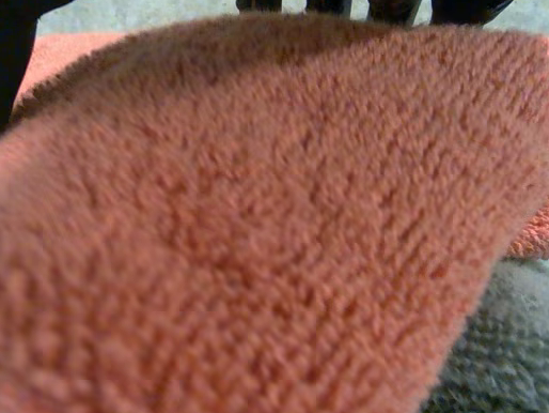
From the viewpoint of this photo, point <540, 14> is 44.9 cm away.
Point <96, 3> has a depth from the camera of 50.6 cm.
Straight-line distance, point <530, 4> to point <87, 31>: 49.6 cm.
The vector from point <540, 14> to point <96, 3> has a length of 49.2 cm.
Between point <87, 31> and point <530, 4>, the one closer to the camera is point <530, 4>.
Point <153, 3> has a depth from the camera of 49.7 cm.
